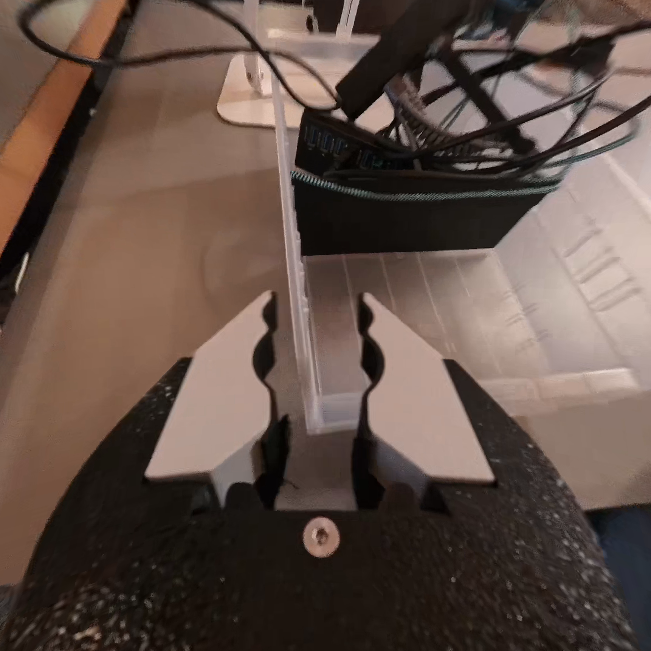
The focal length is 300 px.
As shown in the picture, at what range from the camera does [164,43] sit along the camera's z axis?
0.421 metres

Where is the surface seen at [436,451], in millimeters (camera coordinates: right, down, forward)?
(24, 28, 68)

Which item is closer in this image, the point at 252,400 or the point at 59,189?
the point at 252,400

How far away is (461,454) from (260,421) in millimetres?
46

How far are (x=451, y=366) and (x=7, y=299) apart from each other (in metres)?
0.306

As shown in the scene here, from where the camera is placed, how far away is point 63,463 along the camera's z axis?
0.178 metres

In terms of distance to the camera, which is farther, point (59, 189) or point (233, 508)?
point (59, 189)

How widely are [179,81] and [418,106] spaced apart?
33.3 centimetres

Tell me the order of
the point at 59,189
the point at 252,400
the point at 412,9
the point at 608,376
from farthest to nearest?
the point at 59,189
the point at 412,9
the point at 608,376
the point at 252,400

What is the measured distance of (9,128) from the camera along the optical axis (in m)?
0.238

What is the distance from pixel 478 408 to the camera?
79 mm

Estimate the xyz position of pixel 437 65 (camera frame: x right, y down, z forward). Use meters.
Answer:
(0.094, -0.218, 0.259)

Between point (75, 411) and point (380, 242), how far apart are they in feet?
0.817

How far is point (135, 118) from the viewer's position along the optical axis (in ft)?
1.107

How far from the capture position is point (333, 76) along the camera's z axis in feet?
1.200

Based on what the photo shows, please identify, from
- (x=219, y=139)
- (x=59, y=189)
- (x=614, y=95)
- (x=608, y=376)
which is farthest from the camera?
(x=614, y=95)

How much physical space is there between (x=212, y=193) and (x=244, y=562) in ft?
1.034

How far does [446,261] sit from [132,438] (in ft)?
0.917

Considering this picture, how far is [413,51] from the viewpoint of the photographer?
0.738 feet

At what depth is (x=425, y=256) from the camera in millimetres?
284

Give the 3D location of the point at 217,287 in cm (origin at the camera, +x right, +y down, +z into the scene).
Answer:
(-8.8, -3.1, 24.6)

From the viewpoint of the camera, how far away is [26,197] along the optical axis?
0.789 ft
